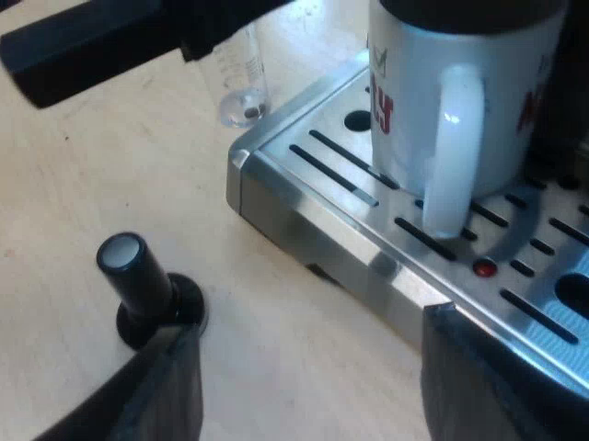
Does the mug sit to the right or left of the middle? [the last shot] right
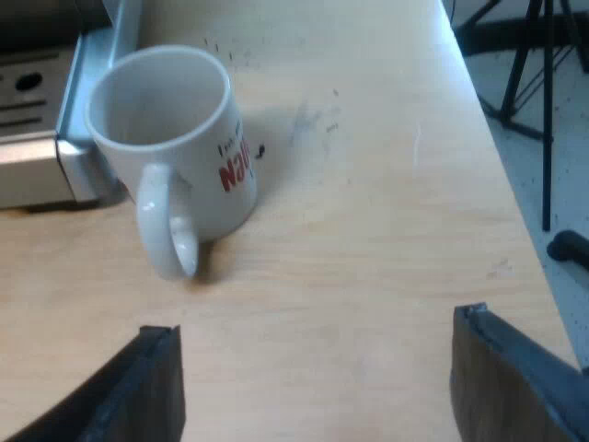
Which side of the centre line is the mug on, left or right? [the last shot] left
